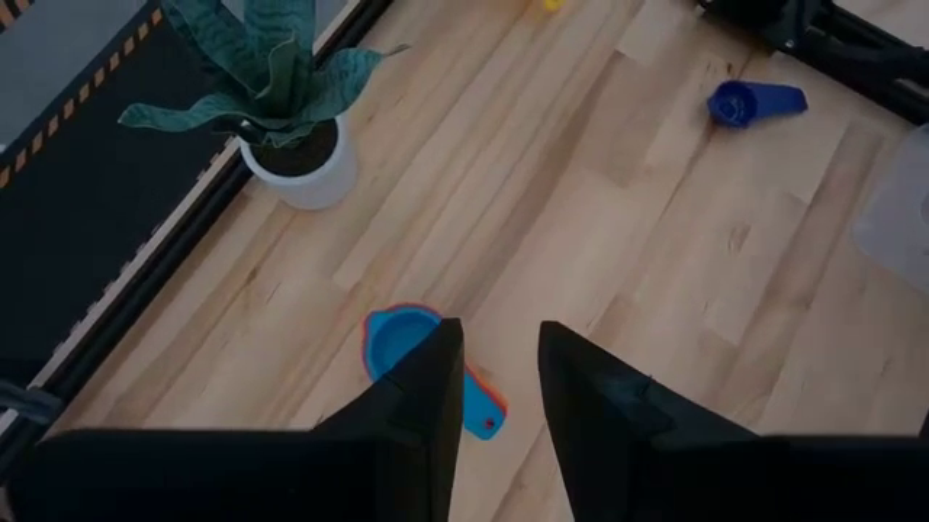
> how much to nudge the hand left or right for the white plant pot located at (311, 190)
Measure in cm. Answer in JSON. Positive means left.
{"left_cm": 15.7}
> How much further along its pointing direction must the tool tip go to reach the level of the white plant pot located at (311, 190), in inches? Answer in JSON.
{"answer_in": 13.3}
